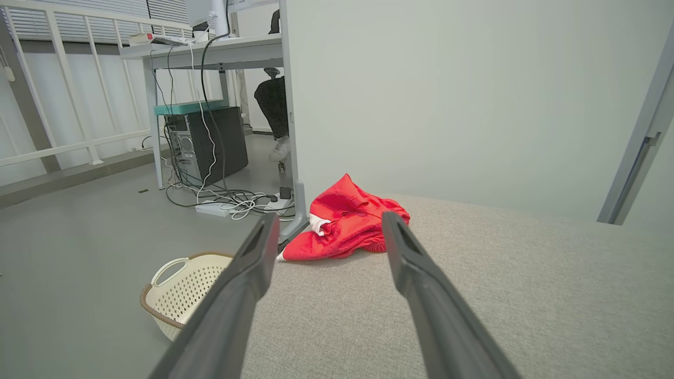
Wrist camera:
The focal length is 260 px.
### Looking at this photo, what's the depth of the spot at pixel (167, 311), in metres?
Approx. 0.659 m

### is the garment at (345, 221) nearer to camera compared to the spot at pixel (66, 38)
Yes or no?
Yes

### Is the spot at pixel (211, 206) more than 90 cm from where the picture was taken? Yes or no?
Yes

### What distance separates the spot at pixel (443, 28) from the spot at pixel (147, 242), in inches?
Approx. 55.0 in

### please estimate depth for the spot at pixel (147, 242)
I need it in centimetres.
Approx. 114.9 cm

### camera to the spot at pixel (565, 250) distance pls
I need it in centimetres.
Approx. 36.2 cm

